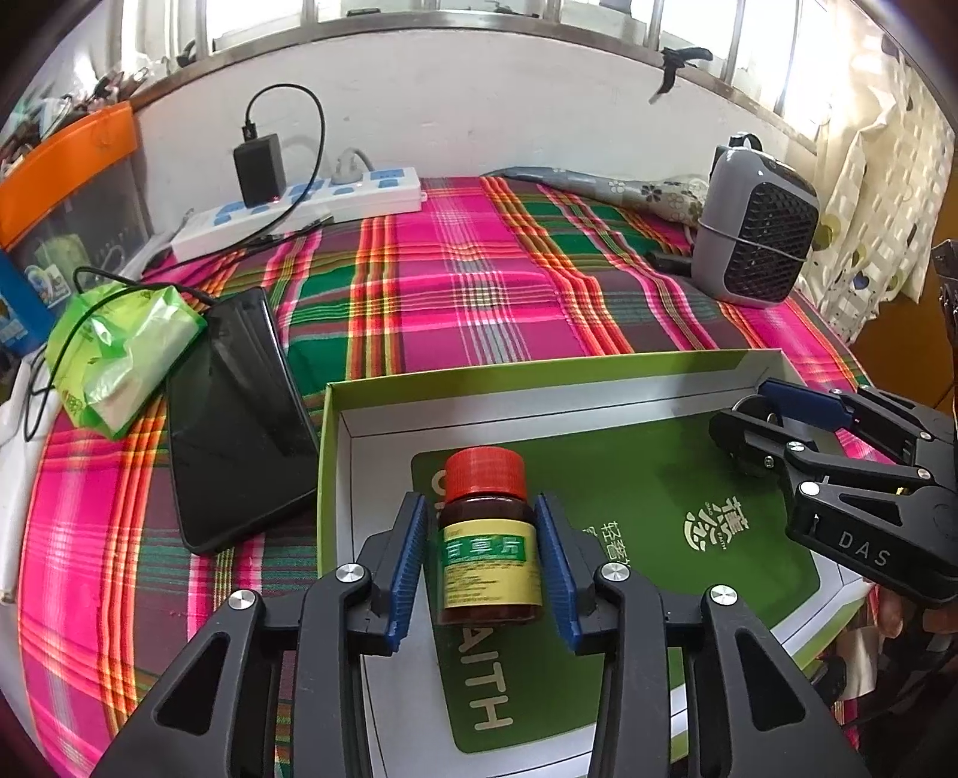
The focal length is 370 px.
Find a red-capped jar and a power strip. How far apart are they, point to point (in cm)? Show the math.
Red-capped jar: pixel (487, 519), depth ≈ 10.4 cm
Power strip: pixel (384, 193), depth ≈ 28.0 cm
Gap in the image plane ≈ 23.8 cm
Depth gap = 28.0 − 10.4 = 17.6 cm
Straight-line distance = √(gap in the image plane² + depth gap²) = √(23.8² + 17.6²) = 29.6 cm
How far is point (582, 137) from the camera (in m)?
0.361
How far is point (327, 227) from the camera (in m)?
0.280
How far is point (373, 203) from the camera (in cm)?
28.4
